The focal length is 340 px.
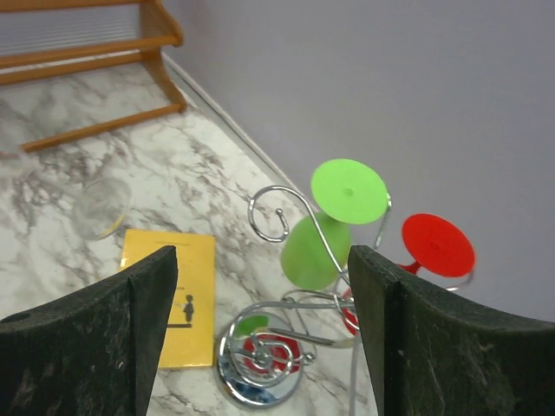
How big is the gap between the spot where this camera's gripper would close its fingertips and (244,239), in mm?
502

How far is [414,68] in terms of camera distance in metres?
0.479

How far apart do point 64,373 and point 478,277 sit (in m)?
0.637

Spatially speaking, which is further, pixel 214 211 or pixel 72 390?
pixel 214 211

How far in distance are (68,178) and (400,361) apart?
648 mm

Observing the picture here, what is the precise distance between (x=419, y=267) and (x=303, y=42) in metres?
0.421

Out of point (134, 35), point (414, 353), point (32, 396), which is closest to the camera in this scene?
point (32, 396)

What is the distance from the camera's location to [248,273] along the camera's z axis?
612 mm

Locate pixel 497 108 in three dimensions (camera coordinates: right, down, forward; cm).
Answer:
(28.1, -13.0, 43.6)

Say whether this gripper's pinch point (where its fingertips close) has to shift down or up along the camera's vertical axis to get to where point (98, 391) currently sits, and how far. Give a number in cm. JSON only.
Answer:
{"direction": "down", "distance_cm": 2.5}

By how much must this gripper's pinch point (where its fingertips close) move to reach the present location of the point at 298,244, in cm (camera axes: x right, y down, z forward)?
(2.9, 2.2, 24.3)

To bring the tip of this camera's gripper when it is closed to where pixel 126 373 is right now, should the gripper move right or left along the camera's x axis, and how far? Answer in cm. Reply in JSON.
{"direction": "left", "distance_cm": 3.7}

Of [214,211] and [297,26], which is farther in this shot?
[214,211]

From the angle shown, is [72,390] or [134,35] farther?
[134,35]

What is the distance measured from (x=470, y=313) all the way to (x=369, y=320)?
48 millimetres

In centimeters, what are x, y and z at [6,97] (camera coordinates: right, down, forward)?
(-50.9, -20.9, 63.0)

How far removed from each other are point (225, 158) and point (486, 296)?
1.829 ft

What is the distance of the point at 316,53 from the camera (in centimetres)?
57.1

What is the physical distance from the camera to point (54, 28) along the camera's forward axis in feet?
2.117

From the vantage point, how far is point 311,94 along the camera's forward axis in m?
0.617

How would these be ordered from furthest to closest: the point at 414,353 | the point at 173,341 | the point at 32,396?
the point at 173,341, the point at 414,353, the point at 32,396

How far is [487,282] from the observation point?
56.5 cm

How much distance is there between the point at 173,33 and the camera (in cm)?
63.4

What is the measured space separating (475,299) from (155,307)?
0.630 m

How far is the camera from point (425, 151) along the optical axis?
527mm

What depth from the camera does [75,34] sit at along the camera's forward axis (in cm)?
68.1

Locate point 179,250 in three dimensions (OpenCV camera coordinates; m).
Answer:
(-0.169, 0.068, 0.576)
